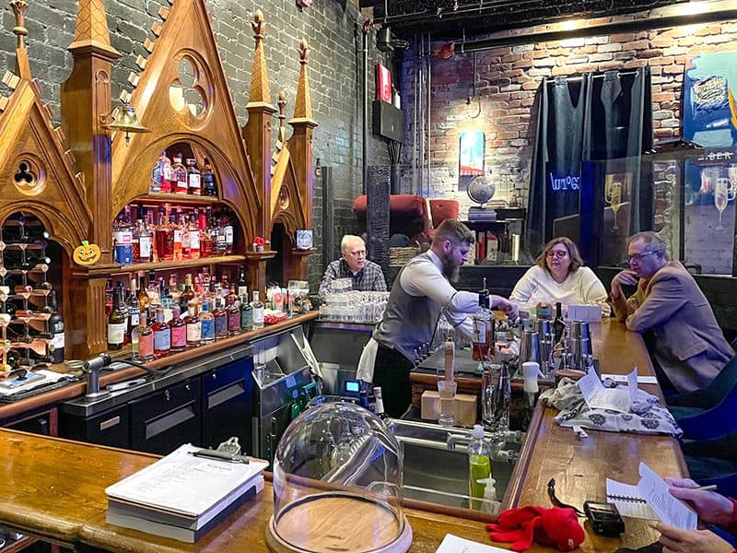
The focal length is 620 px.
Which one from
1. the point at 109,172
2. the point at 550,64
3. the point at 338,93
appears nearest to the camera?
the point at 109,172

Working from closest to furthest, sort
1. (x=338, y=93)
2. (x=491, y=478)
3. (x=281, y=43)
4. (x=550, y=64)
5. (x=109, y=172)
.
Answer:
(x=491, y=478)
(x=109, y=172)
(x=281, y=43)
(x=338, y=93)
(x=550, y=64)

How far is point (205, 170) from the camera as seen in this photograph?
406 centimetres

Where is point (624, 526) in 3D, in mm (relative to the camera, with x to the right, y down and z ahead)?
(540, 528, 1314)

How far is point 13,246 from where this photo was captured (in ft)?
9.32

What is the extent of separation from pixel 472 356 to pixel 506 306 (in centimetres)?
101

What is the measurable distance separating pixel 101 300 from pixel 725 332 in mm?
4845

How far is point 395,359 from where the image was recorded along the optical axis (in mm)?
3984

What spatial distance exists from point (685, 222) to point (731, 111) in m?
1.88

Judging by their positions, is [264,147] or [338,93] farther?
[338,93]

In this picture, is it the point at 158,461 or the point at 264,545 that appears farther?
the point at 158,461

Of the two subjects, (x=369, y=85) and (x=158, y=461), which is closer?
(x=158, y=461)

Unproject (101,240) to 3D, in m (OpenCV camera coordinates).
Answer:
(-1.32, -0.18, 3.07)

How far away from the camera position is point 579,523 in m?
1.34

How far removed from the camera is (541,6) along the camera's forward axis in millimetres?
6520

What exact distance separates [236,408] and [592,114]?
581 centimetres

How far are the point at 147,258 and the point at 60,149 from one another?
0.84 m

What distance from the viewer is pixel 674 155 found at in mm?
6078

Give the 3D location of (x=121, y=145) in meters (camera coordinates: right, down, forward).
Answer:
(-1.27, -0.67, 3.20)

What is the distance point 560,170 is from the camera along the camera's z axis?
24.9ft

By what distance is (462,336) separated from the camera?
407 centimetres

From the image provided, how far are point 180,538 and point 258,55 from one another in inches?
150

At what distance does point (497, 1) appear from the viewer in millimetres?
6637
